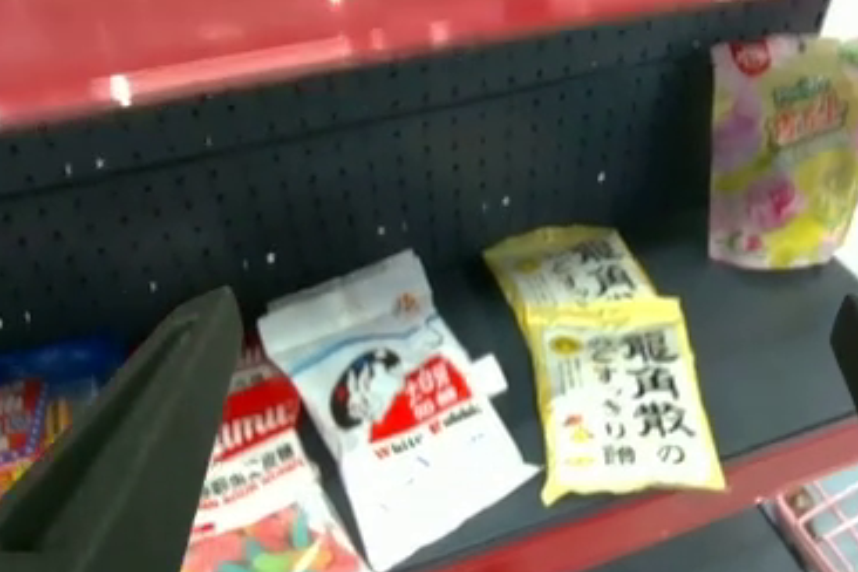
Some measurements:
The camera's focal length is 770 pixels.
Operator: How long is the white packet located at column 357, row 338 please?
A: 0.22 metres B: 0.38 metres
Robot: A
Operator: Estimate the distance from the camera to the white packet located at column 357, row 338.
A: 0.39 metres B: 0.61 metres
Robot: B
Operator: How wide is the yellow packet located at column 629, row 434 from the gripper's point of view?
A: 0.08 metres B: 0.13 metres
Robot: B
Operator: Looking at the picture, what's the actual width of the white packet located at column 357, row 338?
A: 0.32 metres B: 0.20 metres C: 0.12 metres
Robot: C
